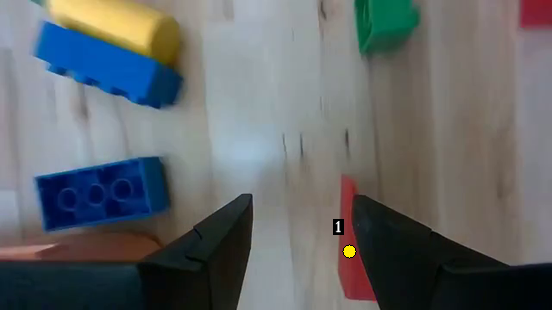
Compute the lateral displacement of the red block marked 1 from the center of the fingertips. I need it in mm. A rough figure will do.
Right by 27 mm
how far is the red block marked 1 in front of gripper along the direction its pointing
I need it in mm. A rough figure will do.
About 23 mm
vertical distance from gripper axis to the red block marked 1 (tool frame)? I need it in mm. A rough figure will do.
Down by 40 mm
